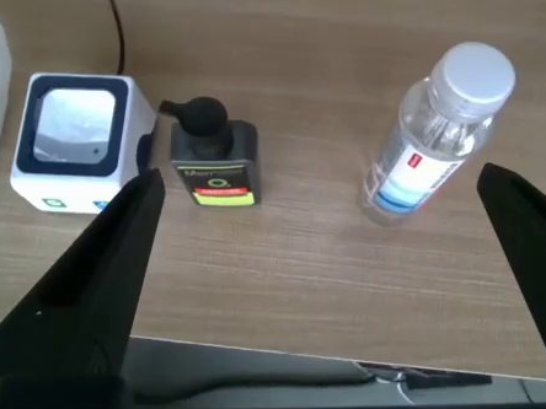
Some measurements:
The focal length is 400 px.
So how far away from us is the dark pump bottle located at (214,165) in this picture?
Around 29.9 centimetres

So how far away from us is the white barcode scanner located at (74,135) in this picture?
Around 35.0 centimetres

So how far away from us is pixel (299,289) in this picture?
Around 36.8 centimetres

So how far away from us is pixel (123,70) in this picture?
Around 45.1 centimetres

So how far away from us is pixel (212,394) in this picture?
Around 102.7 centimetres

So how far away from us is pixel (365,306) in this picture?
Around 36.2 centimetres

